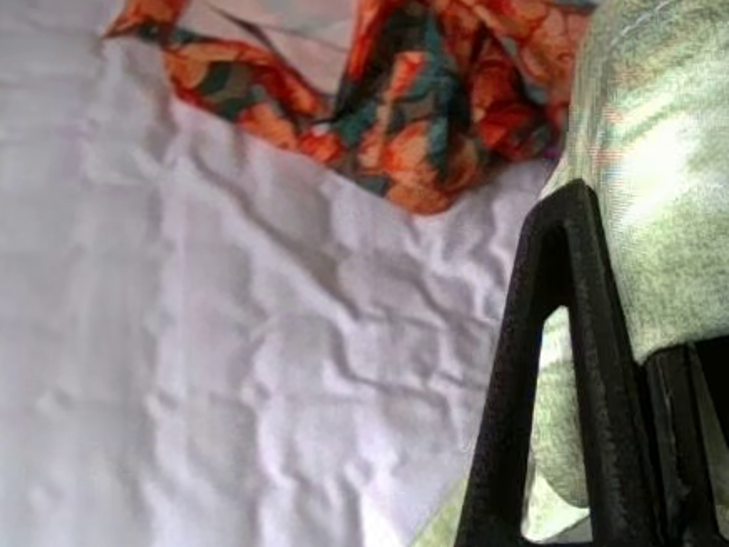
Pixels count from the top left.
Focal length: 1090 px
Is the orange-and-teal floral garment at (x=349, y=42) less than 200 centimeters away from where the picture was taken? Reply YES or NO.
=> YES
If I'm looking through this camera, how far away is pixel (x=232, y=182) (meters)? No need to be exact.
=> The estimated depth of pixel (x=232, y=182) from the camera is 0.86 meters.
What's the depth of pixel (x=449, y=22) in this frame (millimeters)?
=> The depth of pixel (x=449, y=22) is 829 millimeters.
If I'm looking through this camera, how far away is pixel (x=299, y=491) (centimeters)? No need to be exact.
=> Looking through the camera, pixel (x=299, y=491) is about 69 centimeters away.
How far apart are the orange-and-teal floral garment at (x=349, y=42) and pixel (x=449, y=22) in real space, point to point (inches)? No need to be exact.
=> Between the orange-and-teal floral garment at (x=349, y=42) and pixel (x=449, y=22), the distance is 3 inches.
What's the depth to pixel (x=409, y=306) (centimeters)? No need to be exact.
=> The depth of pixel (x=409, y=306) is 78 centimeters.
